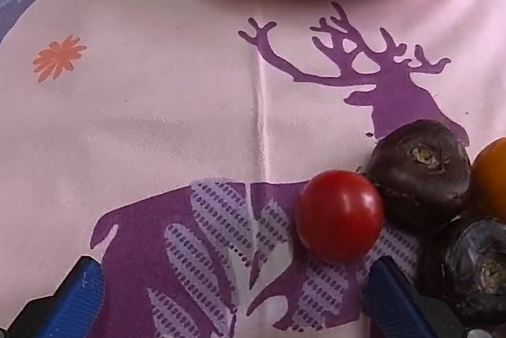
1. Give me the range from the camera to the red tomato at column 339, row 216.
The red tomato at column 339, row 216 sits about 11.0 cm away.
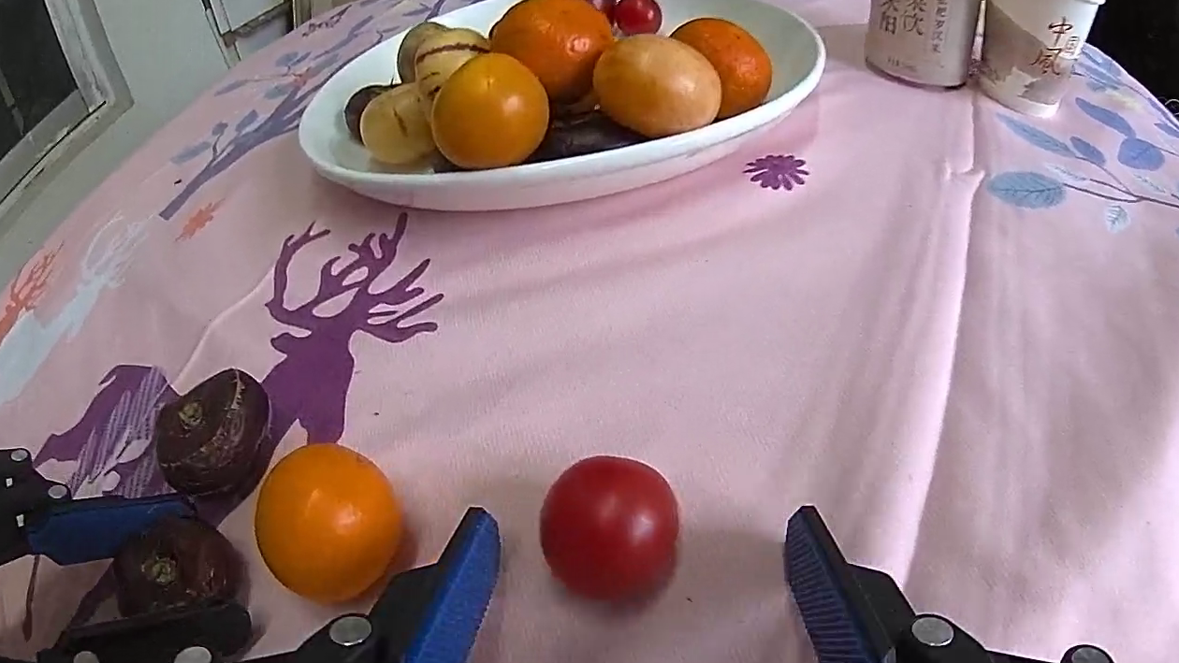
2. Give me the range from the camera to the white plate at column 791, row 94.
The white plate at column 791, row 94 sits about 19.0 cm away.
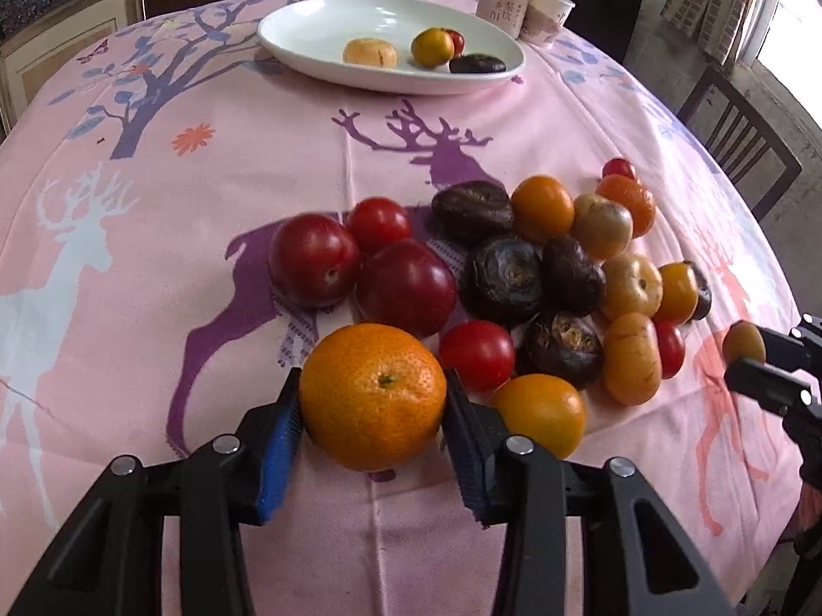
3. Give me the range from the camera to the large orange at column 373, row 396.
The large orange at column 373, row 396 sits about 9.2 cm away.
